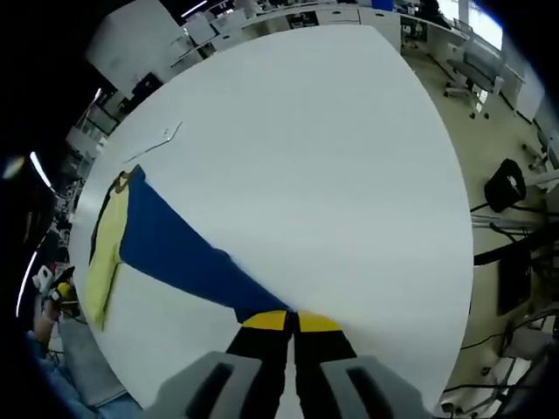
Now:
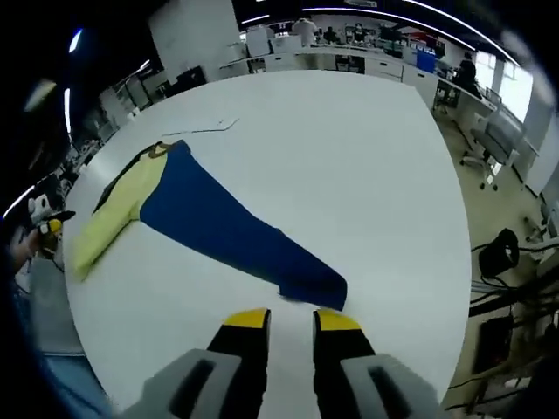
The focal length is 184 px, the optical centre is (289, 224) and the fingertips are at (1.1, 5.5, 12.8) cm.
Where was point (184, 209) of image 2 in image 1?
[151, 244]
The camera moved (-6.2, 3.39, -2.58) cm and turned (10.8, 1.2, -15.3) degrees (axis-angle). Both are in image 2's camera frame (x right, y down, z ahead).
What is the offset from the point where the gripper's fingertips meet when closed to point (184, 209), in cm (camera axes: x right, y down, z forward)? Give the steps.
Match in image 1: (151, 244)
Lens distortion: too large to triangulate
Estimated depth ~ 22.7 cm
Right of the camera ~ -14.7 cm
Down from the camera ~ -2.2 cm
Offset = (right, down, depth) - fingertips = (-14.7, -2.2, 22.7) - (1.1, 5.5, 12.8) = (-15.8, -7.7, 9.9) cm
Would the fingertips close on that exact spot? no
